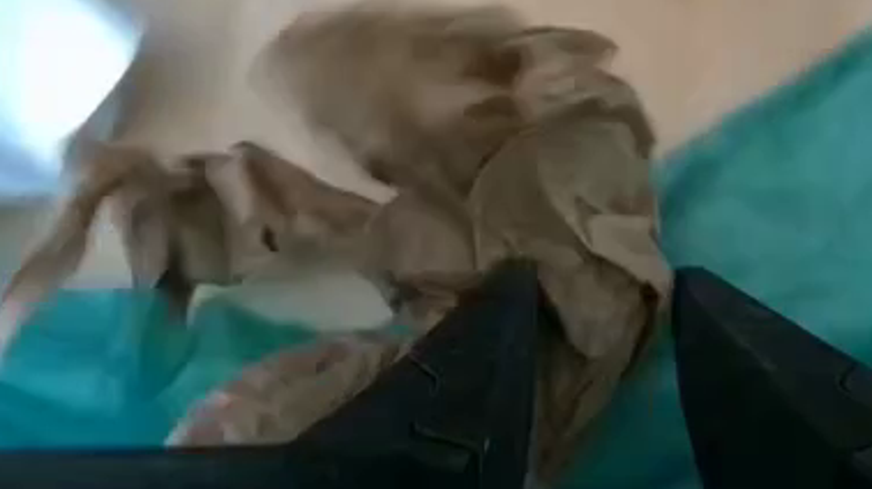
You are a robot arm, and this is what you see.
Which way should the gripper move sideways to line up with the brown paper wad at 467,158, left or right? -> left
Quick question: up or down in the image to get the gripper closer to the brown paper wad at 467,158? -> up
